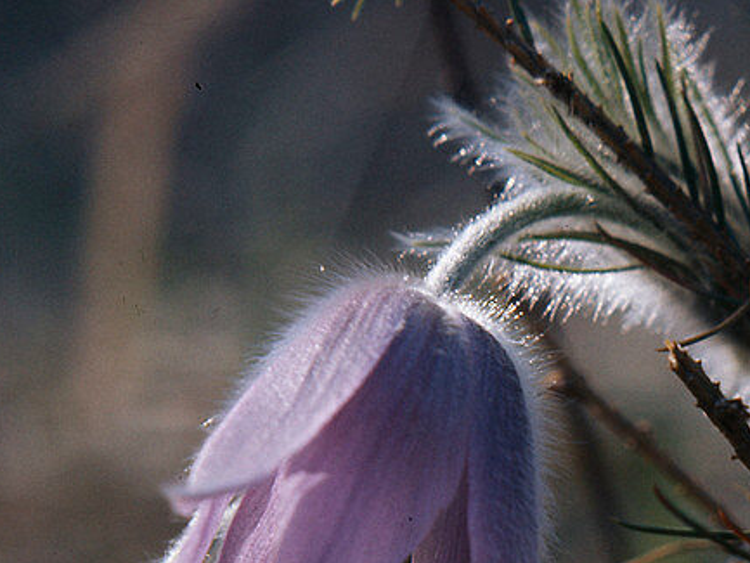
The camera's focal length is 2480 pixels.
what depth is the hairy flower stem at pixel (501, 234) at
No need to be exact. Don't use digits. Two hundred sixteen millimetres.
what depth is the nodding flower bell at pixel (368, 503) at
No need to be exact. Don't use digits. Two hundred millimetres.
what depth is the spot at pixel (515, 437) at
No need to be exact. Don't use digits. Two hundred seven millimetres.
what depth is the spot at pixel (449, 343) at
No need to be exact. Don't use digits. Two hundred seven millimetres.
what depth is the spot at pixel (392, 482) at
No need to be exact. Don't use digits. Two hundred one millimetres.
